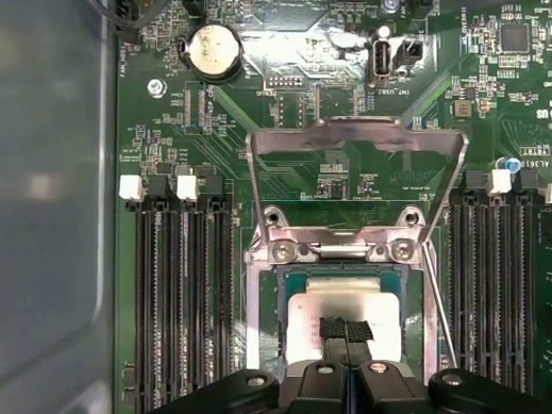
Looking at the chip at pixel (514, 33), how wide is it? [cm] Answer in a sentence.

The real-world width of the chip at pixel (514, 33) is close to 1.2 centimeters.

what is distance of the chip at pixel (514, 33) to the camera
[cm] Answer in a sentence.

The chip at pixel (514, 33) lies at roughly 17.4 centimeters from the camera.

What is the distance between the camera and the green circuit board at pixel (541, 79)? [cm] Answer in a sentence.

The green circuit board at pixel (541, 79) appears at a camera distance of 17.4 centimeters.

